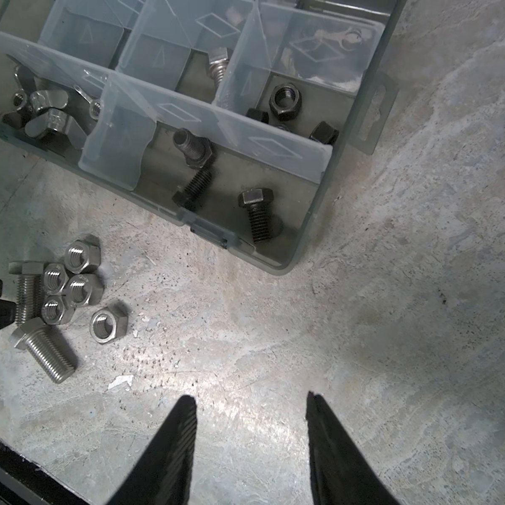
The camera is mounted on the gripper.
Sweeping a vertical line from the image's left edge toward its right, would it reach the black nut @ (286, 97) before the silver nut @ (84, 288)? No.
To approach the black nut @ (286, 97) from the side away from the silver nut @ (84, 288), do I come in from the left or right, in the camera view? Right.
